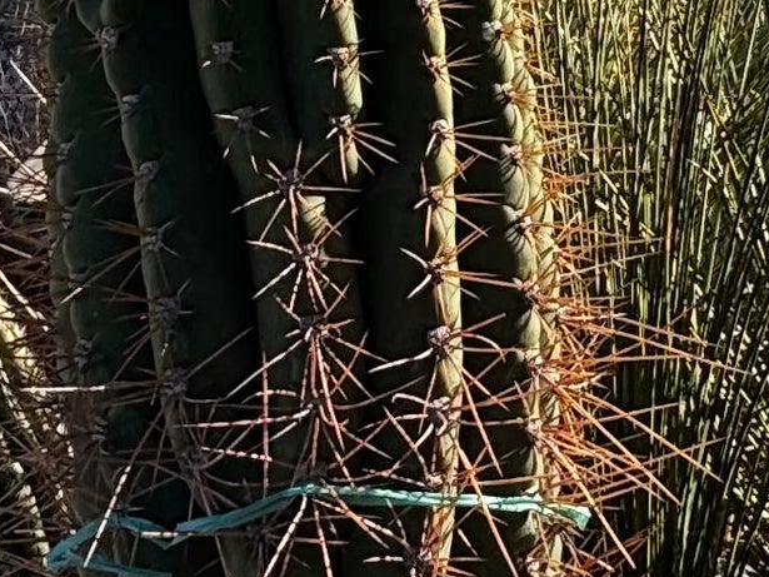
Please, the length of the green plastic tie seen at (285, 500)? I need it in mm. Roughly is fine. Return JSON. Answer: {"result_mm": 178}
